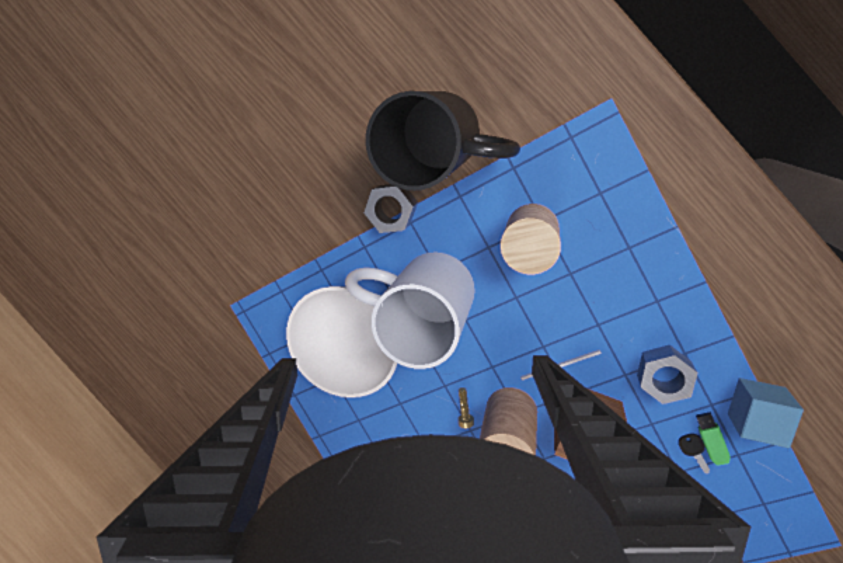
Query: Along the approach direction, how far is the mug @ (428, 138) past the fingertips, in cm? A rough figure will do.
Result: Ignoring sideways offset, the mug @ (428, 138) is ahead of the fingertips along the approach axis by 30 cm.
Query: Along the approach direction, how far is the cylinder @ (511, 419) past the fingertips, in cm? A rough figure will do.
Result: Ignoring sideways offset, the cylinder @ (511, 419) is ahead of the fingertips along the approach axis by 22 cm.
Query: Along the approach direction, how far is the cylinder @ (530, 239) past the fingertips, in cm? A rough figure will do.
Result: Ignoring sideways offset, the cylinder @ (530, 239) is ahead of the fingertips along the approach axis by 22 cm.
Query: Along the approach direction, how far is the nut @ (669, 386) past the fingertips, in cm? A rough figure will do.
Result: Ignoring sideways offset, the nut @ (669, 386) is ahead of the fingertips along the approach axis by 22 cm.
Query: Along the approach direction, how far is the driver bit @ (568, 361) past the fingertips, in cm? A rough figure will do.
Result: Ignoring sideways offset, the driver bit @ (568, 361) is ahead of the fingertips along the approach axis by 25 cm.
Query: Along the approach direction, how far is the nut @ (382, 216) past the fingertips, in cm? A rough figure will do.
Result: Ignoring sideways offset, the nut @ (382, 216) is ahead of the fingertips along the approach axis by 30 cm.
